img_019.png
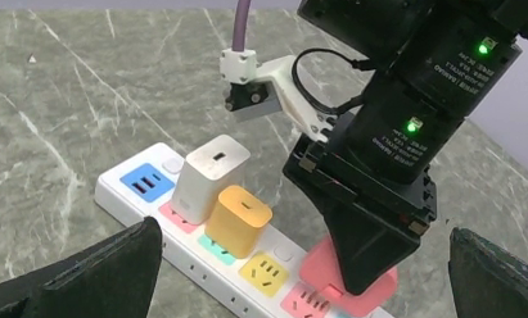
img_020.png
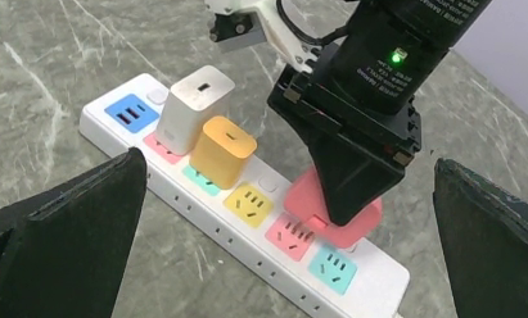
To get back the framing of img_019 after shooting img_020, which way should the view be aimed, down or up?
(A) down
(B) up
B
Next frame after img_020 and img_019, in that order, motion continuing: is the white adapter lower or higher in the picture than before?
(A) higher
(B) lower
B
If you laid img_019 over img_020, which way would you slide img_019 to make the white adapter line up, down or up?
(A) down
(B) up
B
